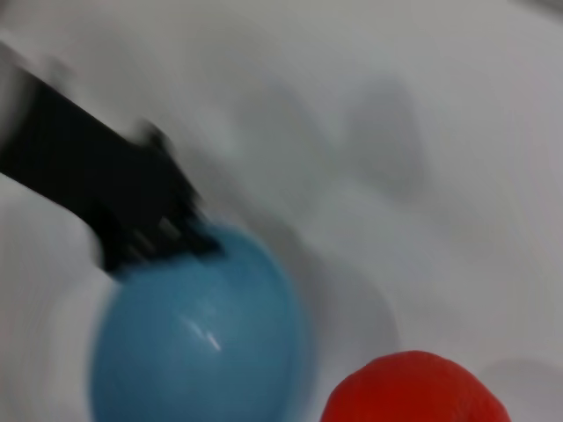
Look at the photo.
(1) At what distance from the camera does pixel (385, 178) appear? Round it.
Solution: about 41 cm
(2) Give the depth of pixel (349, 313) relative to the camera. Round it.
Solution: about 37 cm
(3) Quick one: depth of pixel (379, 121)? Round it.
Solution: about 43 cm
